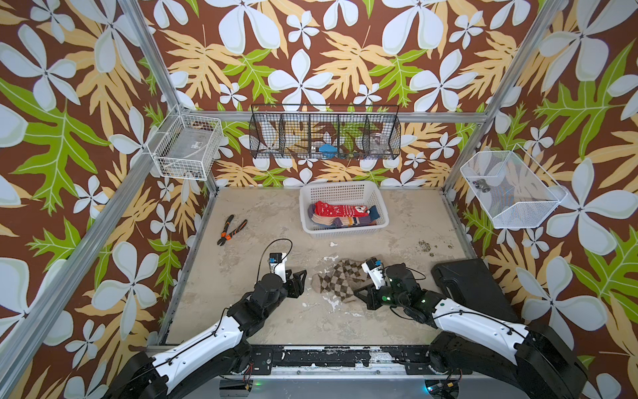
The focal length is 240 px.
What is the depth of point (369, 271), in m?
0.77
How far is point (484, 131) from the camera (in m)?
0.99
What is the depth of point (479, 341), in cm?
51.3
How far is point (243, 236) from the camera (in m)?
1.05
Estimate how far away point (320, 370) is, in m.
0.75
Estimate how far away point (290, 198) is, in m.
1.20
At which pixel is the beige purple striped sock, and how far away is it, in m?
(371, 219), 1.049 m
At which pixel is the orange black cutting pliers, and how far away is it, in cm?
(225, 236), 103.4 cm
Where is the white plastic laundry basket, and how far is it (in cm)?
(345, 206), 109.9 cm
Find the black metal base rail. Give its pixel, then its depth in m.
(415, 360), 0.754 m
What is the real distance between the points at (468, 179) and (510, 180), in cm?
12.8
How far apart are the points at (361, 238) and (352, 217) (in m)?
0.10
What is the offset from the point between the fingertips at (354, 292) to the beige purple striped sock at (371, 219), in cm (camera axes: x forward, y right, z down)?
22.6, 10.6, -24.2
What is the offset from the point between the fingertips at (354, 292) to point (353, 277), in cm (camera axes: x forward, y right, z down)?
9.3, 1.3, -2.7
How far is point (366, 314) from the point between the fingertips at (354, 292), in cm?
10.0
